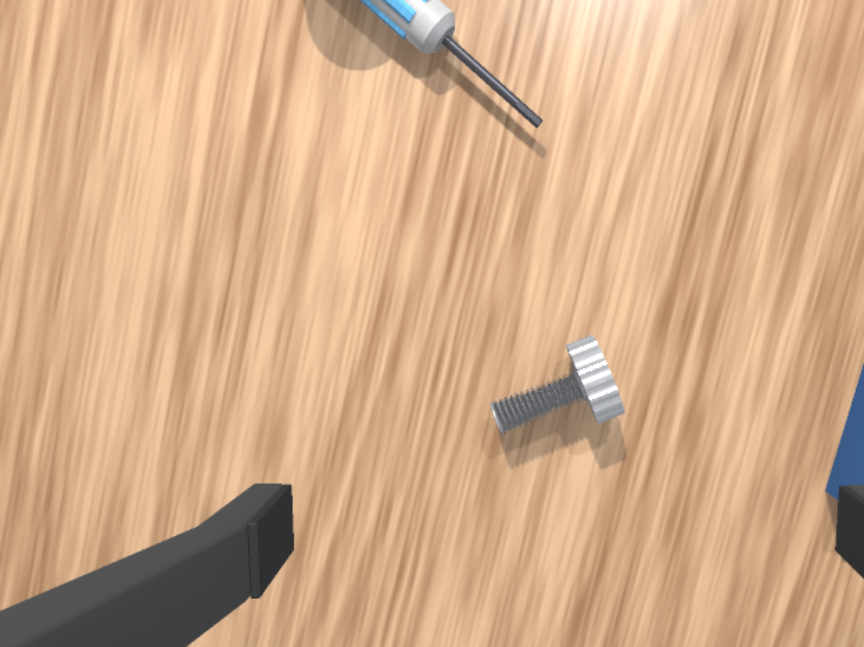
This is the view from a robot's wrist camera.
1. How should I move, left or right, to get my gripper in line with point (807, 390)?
right
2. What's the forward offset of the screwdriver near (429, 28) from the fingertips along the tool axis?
roughly 9.5 centimeters
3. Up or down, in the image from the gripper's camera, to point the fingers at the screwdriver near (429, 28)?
up
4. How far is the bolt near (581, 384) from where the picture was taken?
roughly 22.1 centimeters
